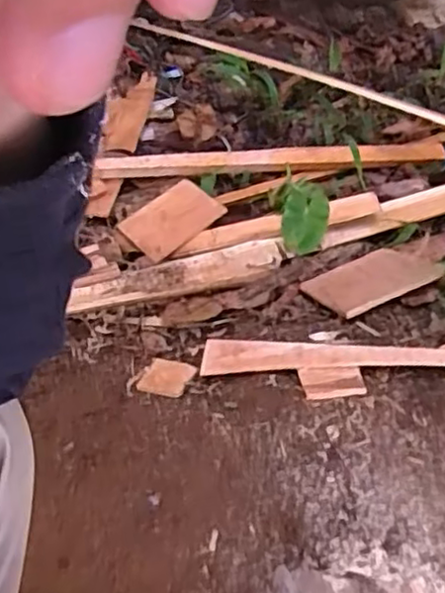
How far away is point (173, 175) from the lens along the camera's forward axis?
117.4 cm

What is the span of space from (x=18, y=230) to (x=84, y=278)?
0.863m

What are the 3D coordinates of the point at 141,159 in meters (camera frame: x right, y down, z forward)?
(-0.141, -0.240, 1.163)

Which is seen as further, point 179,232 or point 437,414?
point 179,232

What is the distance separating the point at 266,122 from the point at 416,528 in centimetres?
80.6

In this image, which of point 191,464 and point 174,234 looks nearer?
point 191,464

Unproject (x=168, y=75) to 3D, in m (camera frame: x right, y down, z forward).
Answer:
(-0.111, -0.456, 1.356)

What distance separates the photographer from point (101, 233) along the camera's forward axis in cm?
109.4

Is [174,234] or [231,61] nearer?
[174,234]

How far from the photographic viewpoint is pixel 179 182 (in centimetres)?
115.4

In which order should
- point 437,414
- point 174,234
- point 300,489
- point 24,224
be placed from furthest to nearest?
point 174,234 > point 437,414 > point 300,489 > point 24,224

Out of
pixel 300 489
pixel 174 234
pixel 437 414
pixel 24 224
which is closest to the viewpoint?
pixel 24 224

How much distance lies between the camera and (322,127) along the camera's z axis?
131.4 centimetres

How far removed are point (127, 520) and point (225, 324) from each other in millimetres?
319

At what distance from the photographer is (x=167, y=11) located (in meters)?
0.074

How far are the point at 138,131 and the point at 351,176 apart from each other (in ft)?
1.307

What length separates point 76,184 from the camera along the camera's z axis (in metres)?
0.149

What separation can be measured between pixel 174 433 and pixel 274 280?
0.960 feet

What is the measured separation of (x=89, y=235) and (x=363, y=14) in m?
1.010

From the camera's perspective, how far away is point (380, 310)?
923mm

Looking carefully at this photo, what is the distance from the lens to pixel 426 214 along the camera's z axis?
1083mm

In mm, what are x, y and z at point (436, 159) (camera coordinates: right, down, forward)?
(391, -252, 1252)

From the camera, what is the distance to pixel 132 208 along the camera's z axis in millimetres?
1140
